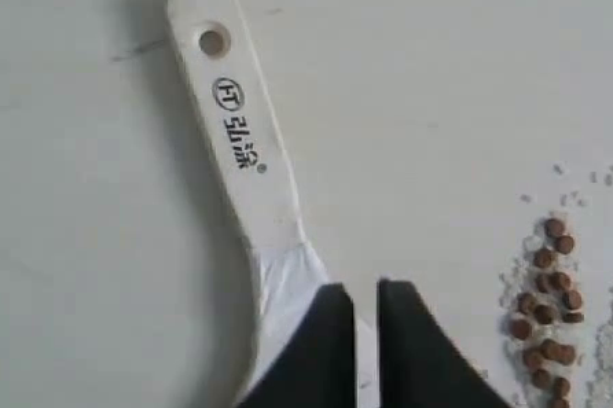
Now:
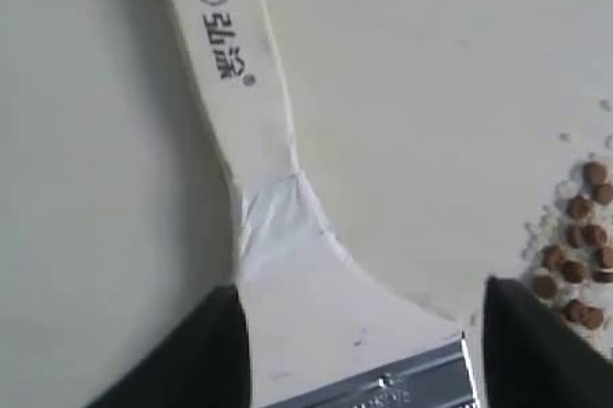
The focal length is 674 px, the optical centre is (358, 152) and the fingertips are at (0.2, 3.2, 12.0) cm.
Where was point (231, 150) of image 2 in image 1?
[249, 226]
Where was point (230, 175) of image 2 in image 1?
[249, 246]
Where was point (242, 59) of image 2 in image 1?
[256, 152]
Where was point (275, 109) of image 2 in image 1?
[283, 190]
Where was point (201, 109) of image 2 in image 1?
[224, 194]
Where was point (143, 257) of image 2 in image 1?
[181, 322]
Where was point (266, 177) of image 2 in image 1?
[279, 246]
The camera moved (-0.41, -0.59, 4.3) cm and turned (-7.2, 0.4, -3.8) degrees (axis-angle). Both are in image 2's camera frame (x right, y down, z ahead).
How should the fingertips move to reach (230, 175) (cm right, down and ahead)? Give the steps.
Same point in image 1: (249, 246)
Lens distortion: small
Corrected for the turn = (249, 246) rotated by (7.2, -0.4, 3.8) degrees = (242, 153)
Disparity in y = 153 - 175 = -22 px
Pixels from centre = 153 - 152 = 1 px
Depth = (focal length * move down - pixels from centre * move ahead) / disparity = (674 * (-0.59) - 1 * 4.3) / (-22) = (-397.66 - 4.3) / (-22) = -401.96 / (-22) = 18.3 cm
Right of the camera = (x - centre x) * depth / focal length = (230 - 358) * 18.3 / 674 = -3.5 cm
Down from the camera = (y - centre y) * depth / focal length = (175 - 152) * 18.3 / 674 = 0.6 cm
From the fingertips = (right, down, depth) - fingertips = (-3.5, 0.6, 18.3) - (0.2, 3.2, 12.0) = (-3.7, -2.6, 6.3) cm
Would closing now pinch that exact spot? no
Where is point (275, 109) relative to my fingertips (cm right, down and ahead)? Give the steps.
Same point in image 1: (283, 190)
Lens distortion: small, but the shift is too small to rely on once the turn is undone
Depth ≈ 18.8 cm
Right of the camera = (x - centre x) * depth / focal length = (275 - 358) * 18.8 / 674 = -2.3 cm
Down from the camera = (y - centre y) * depth / focal length = (109 - 152) * 18.8 / 674 = -1.2 cm
From the fingertips = (right, down, depth) - fingertips = (-2.3, -1.2, 18.8) - (0.2, 3.2, 12.0) = (-2.5, -4.4, 6.8) cm
Would closing now pinch that exact spot? no
